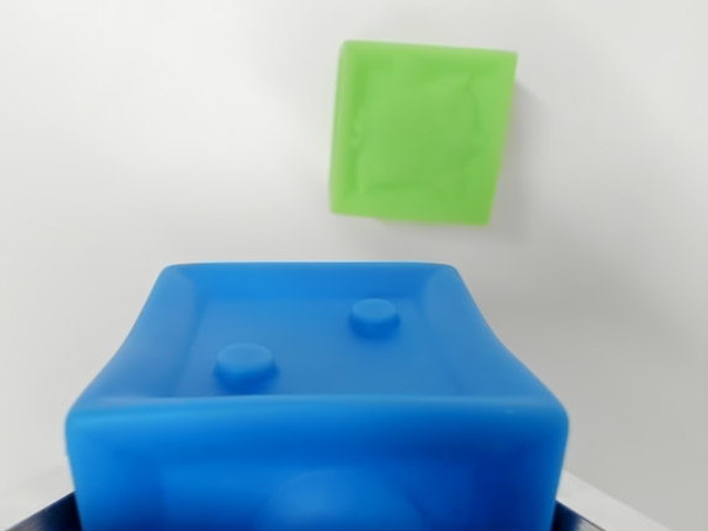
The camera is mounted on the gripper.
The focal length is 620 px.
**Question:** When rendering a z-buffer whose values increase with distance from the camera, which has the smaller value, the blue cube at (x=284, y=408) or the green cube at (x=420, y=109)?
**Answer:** the blue cube

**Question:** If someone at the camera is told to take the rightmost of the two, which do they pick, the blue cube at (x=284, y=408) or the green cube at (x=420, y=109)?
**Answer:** the green cube

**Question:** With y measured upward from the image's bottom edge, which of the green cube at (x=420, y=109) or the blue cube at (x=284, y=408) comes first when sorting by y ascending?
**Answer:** the blue cube

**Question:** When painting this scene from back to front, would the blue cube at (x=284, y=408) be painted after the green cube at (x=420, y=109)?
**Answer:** yes

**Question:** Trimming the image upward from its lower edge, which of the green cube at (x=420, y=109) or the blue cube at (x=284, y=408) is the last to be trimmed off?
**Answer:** the green cube

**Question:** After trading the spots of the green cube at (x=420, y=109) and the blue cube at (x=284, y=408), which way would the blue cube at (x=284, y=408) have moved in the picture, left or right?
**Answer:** right

